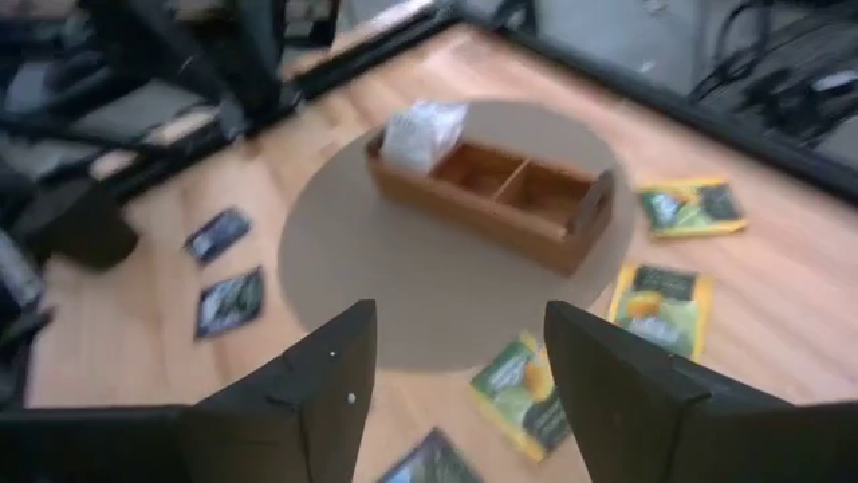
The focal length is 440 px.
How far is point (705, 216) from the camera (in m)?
0.375
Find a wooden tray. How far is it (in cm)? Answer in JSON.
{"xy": [523, 200], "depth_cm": 42.3}
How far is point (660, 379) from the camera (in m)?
0.066
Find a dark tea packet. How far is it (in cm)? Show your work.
Position in the image: (231, 299)
Edges: (197, 316), (263, 291)
Span in pixels = sqrt((263 - 197)^2 + (316 - 291)^2) = 71 px
Physical span ≈ 7.6 cm
Distance = focal length * physical span / span in pixels = 440 * 7.6 / 71 = 47.1 cm
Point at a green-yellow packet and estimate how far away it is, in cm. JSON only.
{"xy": [662, 295], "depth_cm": 34.1}
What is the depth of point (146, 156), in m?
0.629
